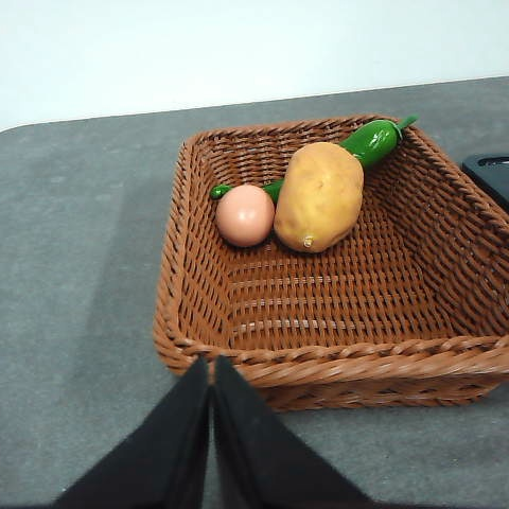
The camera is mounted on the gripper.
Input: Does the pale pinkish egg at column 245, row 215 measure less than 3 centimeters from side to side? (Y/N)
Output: N
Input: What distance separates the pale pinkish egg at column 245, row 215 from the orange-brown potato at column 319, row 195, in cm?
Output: I'd say 5.4 centimeters.
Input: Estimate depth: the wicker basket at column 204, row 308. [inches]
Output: 10.7 inches, roughly.
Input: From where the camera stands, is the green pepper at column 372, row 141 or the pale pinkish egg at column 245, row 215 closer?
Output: Should be the pale pinkish egg.
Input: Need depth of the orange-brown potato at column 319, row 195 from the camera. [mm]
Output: 311 millimeters or so.
